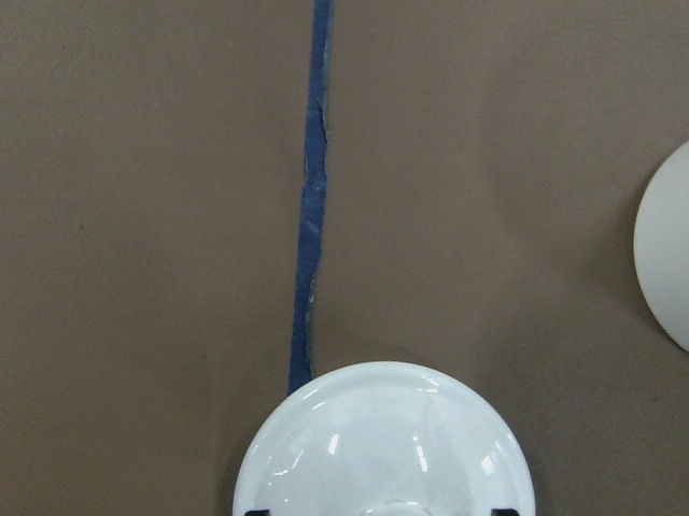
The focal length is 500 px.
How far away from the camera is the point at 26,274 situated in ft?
0.617

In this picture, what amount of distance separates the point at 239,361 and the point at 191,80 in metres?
0.109

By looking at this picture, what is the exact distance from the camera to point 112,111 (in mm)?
191

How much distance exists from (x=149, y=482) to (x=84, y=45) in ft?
0.550

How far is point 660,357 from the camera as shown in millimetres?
197

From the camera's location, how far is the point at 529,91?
19.7 centimetres

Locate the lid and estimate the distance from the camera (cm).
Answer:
(382, 453), 17.6 cm

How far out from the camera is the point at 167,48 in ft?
0.629

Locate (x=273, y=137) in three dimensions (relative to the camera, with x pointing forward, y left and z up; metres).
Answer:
(0.193, 0.027, 0.048)

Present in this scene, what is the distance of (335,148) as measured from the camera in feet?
0.635

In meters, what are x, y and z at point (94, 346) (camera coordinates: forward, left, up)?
(0.188, 0.094, -0.032)

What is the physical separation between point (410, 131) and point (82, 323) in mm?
145

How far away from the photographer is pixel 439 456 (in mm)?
175

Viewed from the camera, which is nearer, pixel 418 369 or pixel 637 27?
pixel 418 369

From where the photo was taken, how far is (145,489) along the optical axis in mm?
187

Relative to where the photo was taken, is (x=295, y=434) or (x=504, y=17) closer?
(x=295, y=434)

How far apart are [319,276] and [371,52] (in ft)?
0.295
